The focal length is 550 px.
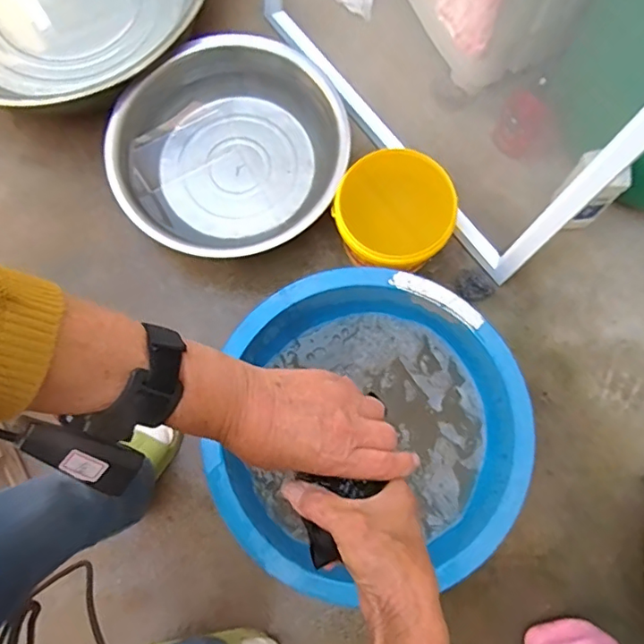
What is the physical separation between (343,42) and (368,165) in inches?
18.67

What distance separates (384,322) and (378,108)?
0.56 m

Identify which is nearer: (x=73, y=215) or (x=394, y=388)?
(x=394, y=388)

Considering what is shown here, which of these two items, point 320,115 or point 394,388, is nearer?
point 394,388

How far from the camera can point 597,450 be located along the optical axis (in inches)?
42.34

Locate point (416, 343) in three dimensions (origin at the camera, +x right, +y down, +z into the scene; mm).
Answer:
(187, 42, 1080)

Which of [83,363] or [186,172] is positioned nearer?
[83,363]

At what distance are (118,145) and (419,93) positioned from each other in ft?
2.23

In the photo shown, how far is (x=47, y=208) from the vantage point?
1.25m

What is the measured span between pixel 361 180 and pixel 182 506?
726mm

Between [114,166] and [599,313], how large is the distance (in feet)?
3.38

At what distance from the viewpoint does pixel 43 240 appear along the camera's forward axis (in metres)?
1.24

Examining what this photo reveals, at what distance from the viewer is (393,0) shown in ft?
4.05

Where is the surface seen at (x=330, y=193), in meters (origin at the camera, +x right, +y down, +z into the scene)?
(0.017, -0.249, 1.060)

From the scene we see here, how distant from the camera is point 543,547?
1061 mm

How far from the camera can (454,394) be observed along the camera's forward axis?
1079 millimetres

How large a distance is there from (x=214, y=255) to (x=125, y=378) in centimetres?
85.9

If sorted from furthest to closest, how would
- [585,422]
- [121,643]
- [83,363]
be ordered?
[585,422]
[121,643]
[83,363]

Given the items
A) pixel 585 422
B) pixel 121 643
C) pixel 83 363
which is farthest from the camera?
pixel 585 422

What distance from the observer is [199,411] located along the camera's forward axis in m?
0.32

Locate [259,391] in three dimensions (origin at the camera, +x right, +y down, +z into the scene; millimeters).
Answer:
(-39, 44, 346)

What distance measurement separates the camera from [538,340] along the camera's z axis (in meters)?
1.13

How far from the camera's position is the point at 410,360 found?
42.38 inches
